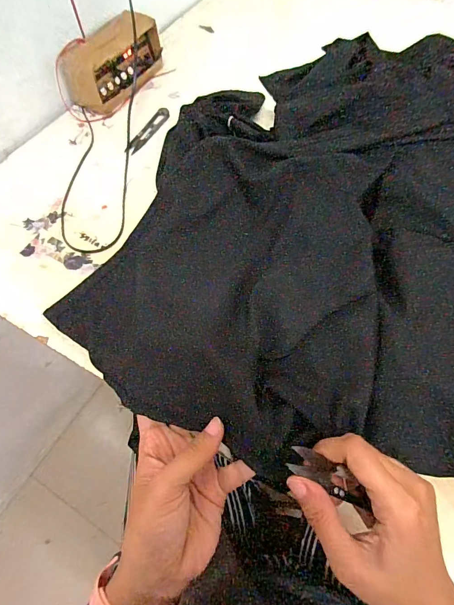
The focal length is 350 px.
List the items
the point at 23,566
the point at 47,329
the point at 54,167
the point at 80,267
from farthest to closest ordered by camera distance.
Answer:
the point at 23,566 → the point at 54,167 → the point at 80,267 → the point at 47,329

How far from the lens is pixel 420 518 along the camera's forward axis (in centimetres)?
20.5

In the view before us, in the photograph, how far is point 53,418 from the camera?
3.284ft

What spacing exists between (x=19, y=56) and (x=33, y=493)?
1097 mm

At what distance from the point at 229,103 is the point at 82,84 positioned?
26.5 centimetres

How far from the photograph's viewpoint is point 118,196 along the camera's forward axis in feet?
1.741

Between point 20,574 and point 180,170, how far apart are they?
1.296 meters

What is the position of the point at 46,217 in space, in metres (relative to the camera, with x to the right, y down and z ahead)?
(-0.264, -0.124, 0.513)

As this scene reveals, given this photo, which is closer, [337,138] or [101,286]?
[101,286]

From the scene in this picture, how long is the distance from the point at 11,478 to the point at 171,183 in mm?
983

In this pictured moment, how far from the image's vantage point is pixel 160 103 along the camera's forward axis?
62.7cm

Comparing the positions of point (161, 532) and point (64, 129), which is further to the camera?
point (64, 129)

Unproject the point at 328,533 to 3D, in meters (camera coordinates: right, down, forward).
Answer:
(0.063, 0.145, 0.212)

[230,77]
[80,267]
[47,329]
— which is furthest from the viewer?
[230,77]

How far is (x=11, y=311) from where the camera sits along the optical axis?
44.0cm

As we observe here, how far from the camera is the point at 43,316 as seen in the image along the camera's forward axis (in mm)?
434

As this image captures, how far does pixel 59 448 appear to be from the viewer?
104.9 cm

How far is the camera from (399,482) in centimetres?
21.4

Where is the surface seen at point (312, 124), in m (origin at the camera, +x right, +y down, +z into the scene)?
(0.123, -0.255, 0.508)

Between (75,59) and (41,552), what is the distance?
4.345 ft

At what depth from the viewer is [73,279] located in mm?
458

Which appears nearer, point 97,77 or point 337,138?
point 337,138

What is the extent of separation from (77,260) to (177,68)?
45.9 centimetres
